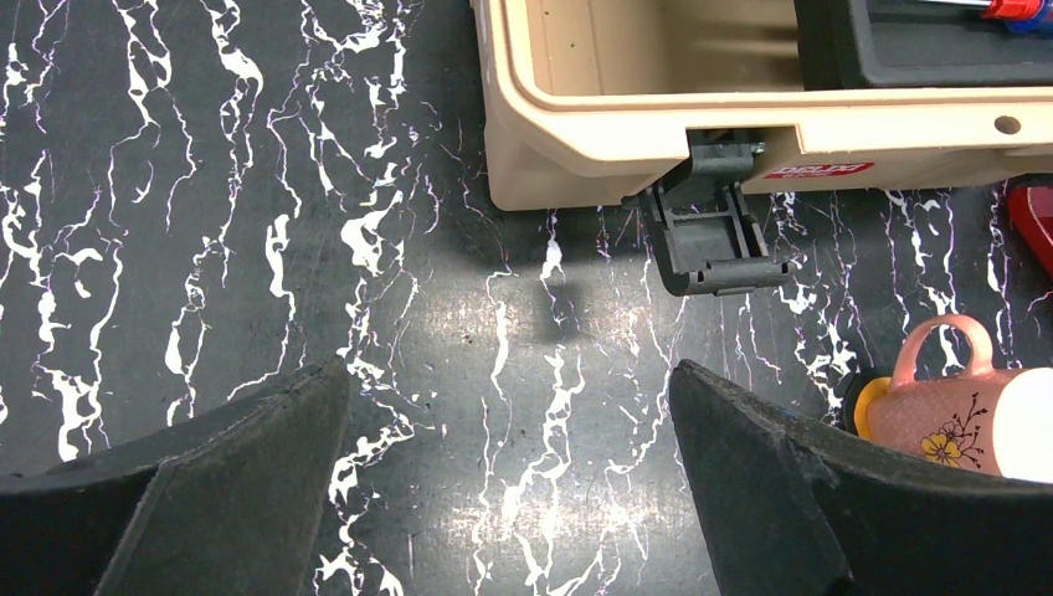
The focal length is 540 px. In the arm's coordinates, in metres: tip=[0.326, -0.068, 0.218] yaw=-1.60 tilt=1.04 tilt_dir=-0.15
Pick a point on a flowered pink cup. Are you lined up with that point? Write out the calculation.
Flowered pink cup: pixel (970, 421)
Spot straight below the gripper: (452, 377)
Gap right in the picture ≈ 0.287 m
Gap up in the picture ≈ -0.027 m
Picture right, in the arm's axes = (cos(yaw), sin(yaw)) = (cos(-1.60), sin(-1.60)) = (-0.029, -1.000)
Picture up, in the arm's axes = (-sin(yaw), cos(yaw)) = (1.000, -0.029)
Move = gap right · picture right + gap up · picture up = 0.287 · (-0.029, -1.000) + (-0.027) · (1.000, -0.029) = (-0.035, -0.286) m
Goal = tip + move = (0.326, -0.068) + (-0.035, -0.286) = (0.291, -0.354) m
Distance to move = √((-0.035)² + (-0.286)²) = 0.288 m
Lined up (within 0.02 m)? 0.288 ≥ 0.02, so no
